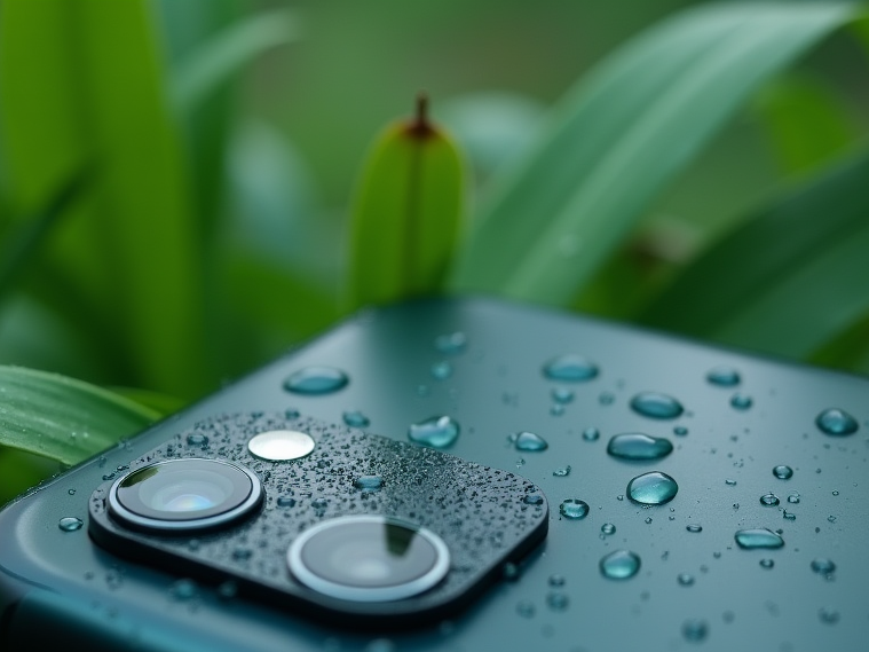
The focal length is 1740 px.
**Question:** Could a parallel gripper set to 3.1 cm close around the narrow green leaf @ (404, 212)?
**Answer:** yes

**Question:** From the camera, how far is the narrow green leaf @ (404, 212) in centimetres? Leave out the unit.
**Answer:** 22.5

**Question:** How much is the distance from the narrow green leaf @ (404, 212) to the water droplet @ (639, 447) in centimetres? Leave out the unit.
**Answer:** 5.8

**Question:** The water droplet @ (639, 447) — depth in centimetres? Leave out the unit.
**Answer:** 18.0

